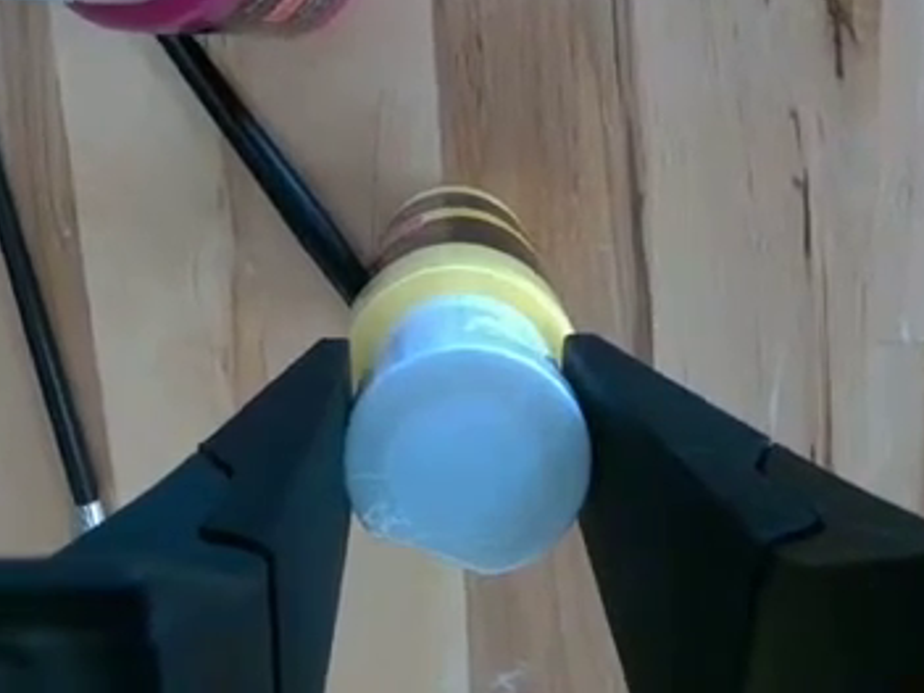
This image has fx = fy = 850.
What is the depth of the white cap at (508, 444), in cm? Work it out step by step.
True span ≈ 2.5 cm
Endpoints: (364, 393), (587, 472)
Span in pixels = √((587 - 364)² + (472 - 393)²) = 237 px
Distance from the camera = focal length × true span / span in pixels = 850 × 2.5 / 237 = 9.0 cm
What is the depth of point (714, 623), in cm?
6.5
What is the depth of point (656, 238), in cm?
18.2
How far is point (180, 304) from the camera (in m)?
0.205
